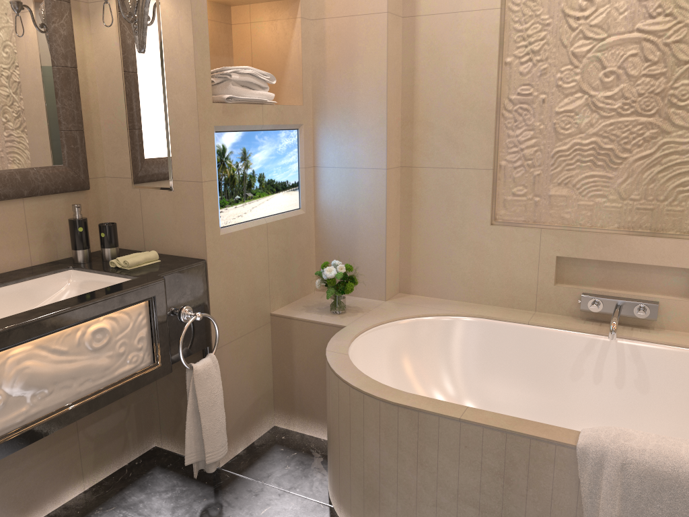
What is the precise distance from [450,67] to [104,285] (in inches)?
64.1

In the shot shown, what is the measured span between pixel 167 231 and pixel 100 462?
0.93 metres

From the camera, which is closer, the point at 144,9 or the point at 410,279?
the point at 144,9

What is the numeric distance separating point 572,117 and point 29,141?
6.60 ft

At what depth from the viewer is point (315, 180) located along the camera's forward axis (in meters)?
2.78

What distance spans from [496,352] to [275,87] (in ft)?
4.95

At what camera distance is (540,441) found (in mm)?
1559

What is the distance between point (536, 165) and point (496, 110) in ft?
0.93

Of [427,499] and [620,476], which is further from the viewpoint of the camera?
[427,499]

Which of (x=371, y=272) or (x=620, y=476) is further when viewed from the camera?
(x=371, y=272)

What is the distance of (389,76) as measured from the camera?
8.28ft

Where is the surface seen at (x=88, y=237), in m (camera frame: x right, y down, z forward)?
(-0.92, -0.07, 2.14)

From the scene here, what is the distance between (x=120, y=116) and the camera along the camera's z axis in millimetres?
2244

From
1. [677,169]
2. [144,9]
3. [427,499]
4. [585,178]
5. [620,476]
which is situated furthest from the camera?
[585,178]

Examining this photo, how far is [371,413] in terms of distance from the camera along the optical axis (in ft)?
5.99

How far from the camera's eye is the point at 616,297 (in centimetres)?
238

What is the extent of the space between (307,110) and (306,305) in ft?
2.87

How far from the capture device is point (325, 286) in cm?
261

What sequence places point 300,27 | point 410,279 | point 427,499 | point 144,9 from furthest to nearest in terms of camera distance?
point 410,279, point 300,27, point 144,9, point 427,499

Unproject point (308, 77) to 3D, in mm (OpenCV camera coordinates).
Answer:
(-160, -808, 2658)

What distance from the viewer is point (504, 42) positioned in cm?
243

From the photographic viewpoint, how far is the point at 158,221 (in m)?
2.26

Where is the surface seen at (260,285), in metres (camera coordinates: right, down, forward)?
(-0.35, 0.11, 2.49)
